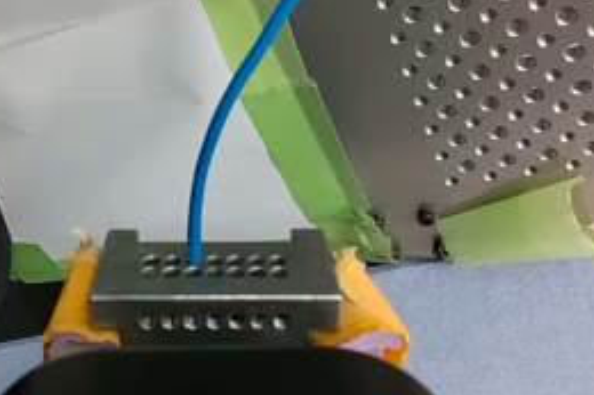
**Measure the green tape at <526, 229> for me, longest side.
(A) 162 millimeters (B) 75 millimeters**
B

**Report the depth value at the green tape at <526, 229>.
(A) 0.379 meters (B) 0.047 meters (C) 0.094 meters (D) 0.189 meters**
A

